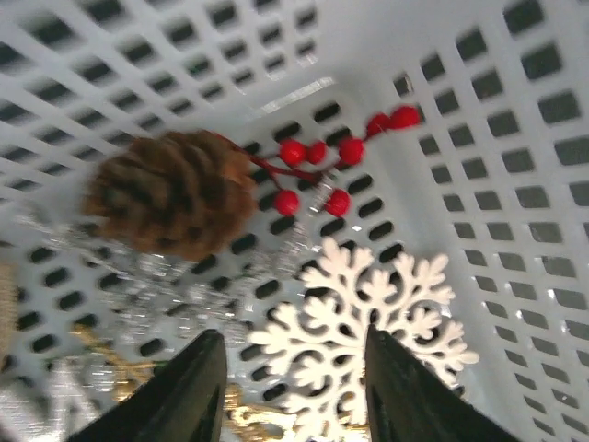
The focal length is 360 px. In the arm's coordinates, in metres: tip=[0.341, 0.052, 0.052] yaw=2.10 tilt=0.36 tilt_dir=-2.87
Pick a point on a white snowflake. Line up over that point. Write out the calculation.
White snowflake: at (328, 331)
Going straight down, the gripper lands at: (289, 304)
Gap right in the picture ≈ 0.015 m
Gap up in the picture ≈ -0.011 m
Picture right, in the arm's axes = (cos(yaw), sin(yaw)) = (cos(2.10), sin(2.10)) = (-0.505, 0.863)
Picture up, in the arm's axes = (-sin(yaw), cos(yaw)) = (-0.863, -0.505)
Move = gap right × picture right + gap up × picture up = 0.015 × (-0.505, 0.863) + (-0.011) × (-0.863, -0.505) = (0.002, 0.018) m
Target = tip + move = (0.341, 0.052) + (0.002, 0.018) = (0.343, 0.070) m
Length of the move = √(0.002² + 0.018²) = 0.018 m
Lined up before moving (within 0.02 m)? 0.018 < 0.02, so yes
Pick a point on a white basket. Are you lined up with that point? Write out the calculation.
White basket: at (97, 73)
Going straight down, the gripper lands at: (289, 304)
Gap right in the picture ≈ -0.045 m
Gap up in the picture ≈ 0.068 m
Picture right, in the arm's axes = (cos(yaw), sin(yaw)) = (cos(2.10), sin(2.10)) = (-0.505, 0.863)
Picture up, in the arm's axes = (-sin(yaw), cos(yaw)) = (-0.863, -0.505)
Move = gap right × picture right + gap up × picture up = -0.045 × (-0.505, 0.863) + 0.068 × (-0.863, -0.505) = (-0.036, -0.073) m
Target = tip + move = (0.341, 0.052) + (-0.036, -0.073) = (0.305, -0.021) m
Length of the move = √((-0.036)² + (-0.073)²) = 0.081 m
Lined up (within 0.02 m)? 0.081 ≥ 0.02, so no
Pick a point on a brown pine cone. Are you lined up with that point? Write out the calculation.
Brown pine cone: at (175, 195)
Going straight down, the gripper lands at: (289, 304)
Gap right in the picture ≈ -0.031 m
Gap up in the picture ≈ 0.040 m
Picture right, in the arm's axes = (cos(yaw), sin(yaw)) = (cos(2.10), sin(2.10)) = (-0.505, 0.863)
Picture up, in the arm's axes = (-sin(yaw), cos(yaw)) = (-0.863, -0.505)
Move = gap right × picture right + gap up × picture up = -0.031 × (-0.505, 0.863) + 0.040 × (-0.863, -0.505) = (-0.019, -0.047) m
Target = tip + move = (0.341, 0.052) + (-0.019, -0.047) = (0.322, 0.005) m
Length of the move = √((-0.019)² + (-0.047)²) = 0.051 m
Lined up (within 0.02 m)? 0.051 ≥ 0.02, so no
